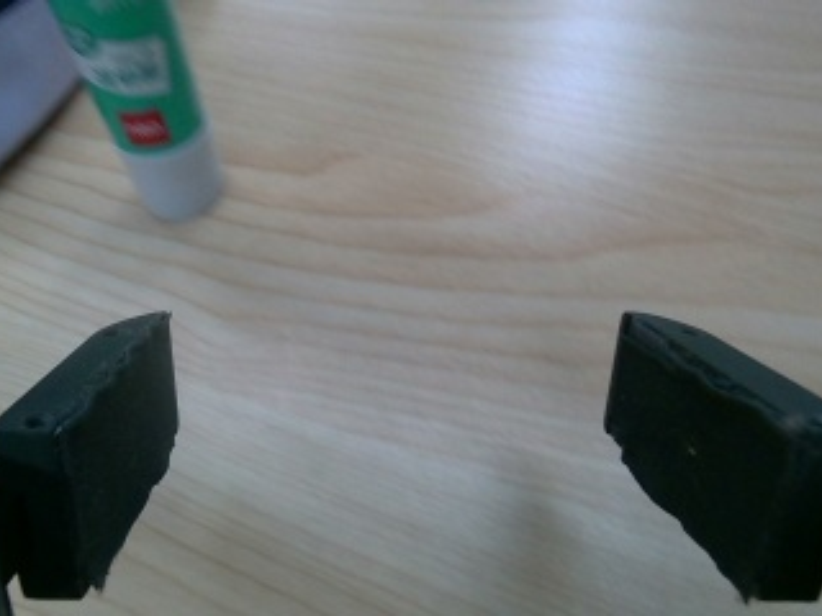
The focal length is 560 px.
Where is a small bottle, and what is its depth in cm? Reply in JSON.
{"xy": [122, 34], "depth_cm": 11.6}
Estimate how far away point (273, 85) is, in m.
0.20
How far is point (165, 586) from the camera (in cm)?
11.3
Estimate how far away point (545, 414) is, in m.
0.13
